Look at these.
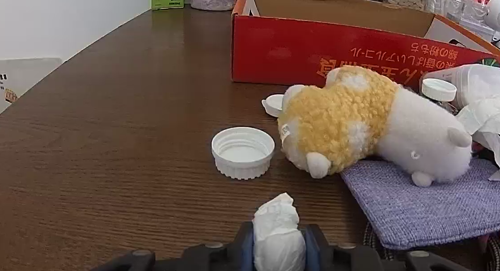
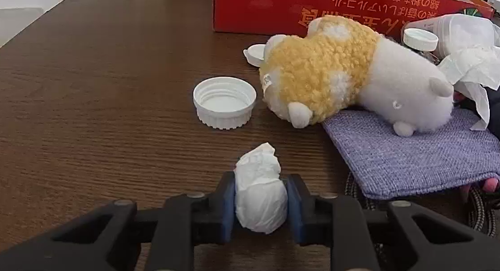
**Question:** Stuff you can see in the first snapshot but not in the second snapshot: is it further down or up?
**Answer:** up

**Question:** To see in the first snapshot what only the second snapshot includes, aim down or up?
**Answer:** down

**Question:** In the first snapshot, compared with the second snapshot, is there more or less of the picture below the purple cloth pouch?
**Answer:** less

